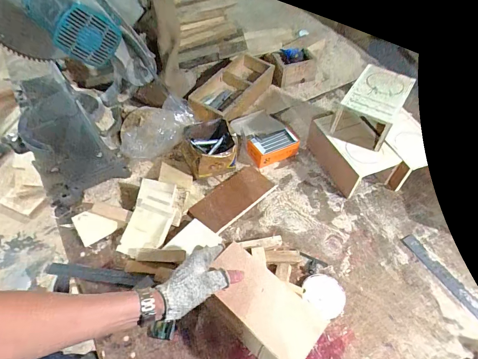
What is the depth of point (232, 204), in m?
0.729
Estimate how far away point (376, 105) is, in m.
0.677
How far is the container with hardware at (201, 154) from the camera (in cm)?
78.0
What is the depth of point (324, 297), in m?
0.602
